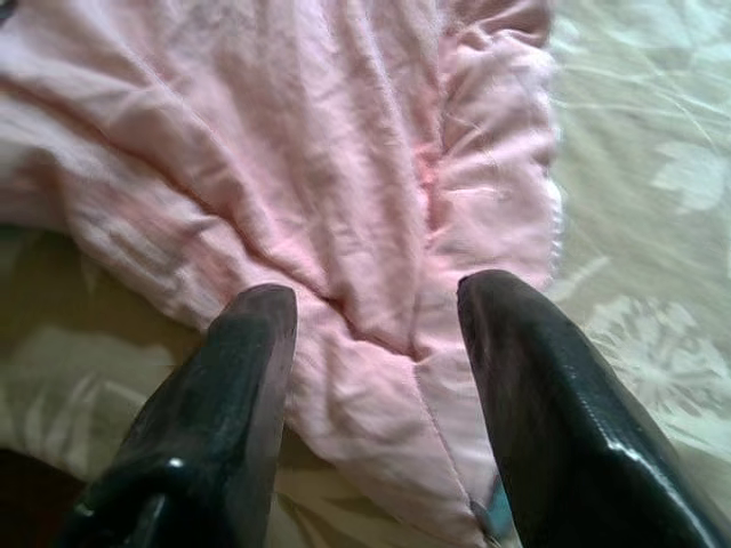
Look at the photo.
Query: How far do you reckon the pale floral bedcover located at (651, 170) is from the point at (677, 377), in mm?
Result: Roughly 85 millimetres.
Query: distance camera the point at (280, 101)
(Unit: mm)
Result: Looks like 166 millimetres.
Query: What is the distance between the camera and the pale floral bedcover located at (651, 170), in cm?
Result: Its depth is about 18.9 centimetres.
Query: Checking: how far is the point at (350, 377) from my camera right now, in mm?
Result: Depth: 142 millimetres.
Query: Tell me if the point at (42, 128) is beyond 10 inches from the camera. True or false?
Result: false
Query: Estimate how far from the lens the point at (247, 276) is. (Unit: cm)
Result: Its depth is about 15.0 centimetres.
